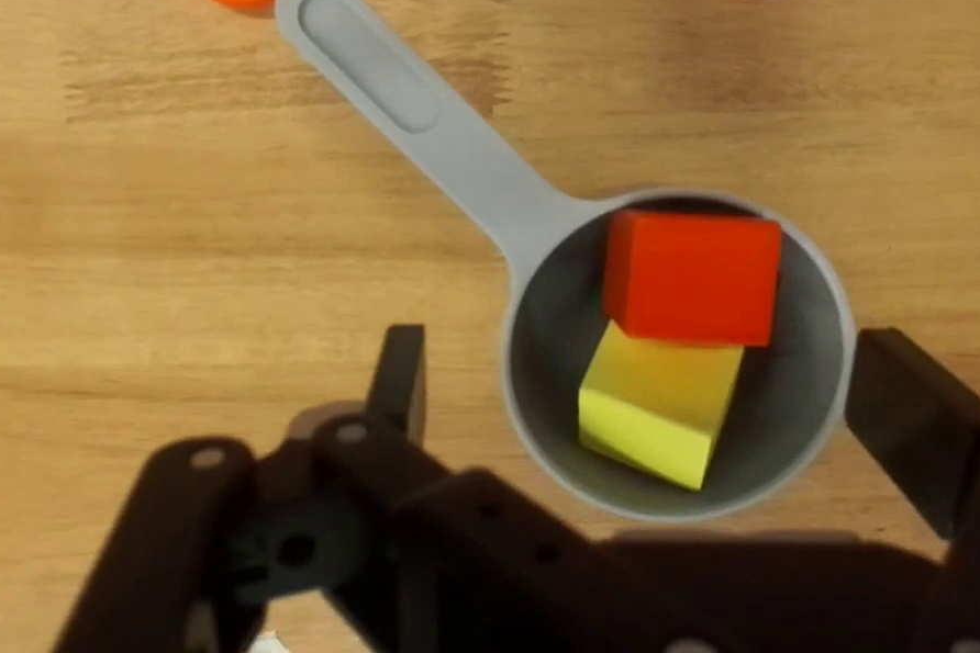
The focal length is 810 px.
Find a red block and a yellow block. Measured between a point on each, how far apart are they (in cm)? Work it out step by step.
Red block: at (689, 261), depth ≈ 18.7 cm
Yellow block: at (655, 387), depth ≈ 19.6 cm
Difference in the image plane ≈ 3.1 cm
Depth difference = 19.6 - 18.7 = 0.9 cm
Straight-line distance = sqrt(difference in the image plane^2 + depth difference^2) = sqrt(3.1^2 + 0.9^2) = 3.2 cm
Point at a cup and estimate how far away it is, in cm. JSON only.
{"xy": [548, 226], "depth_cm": 18.9}
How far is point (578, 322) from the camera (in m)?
0.250
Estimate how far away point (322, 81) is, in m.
0.241
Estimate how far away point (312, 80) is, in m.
0.241
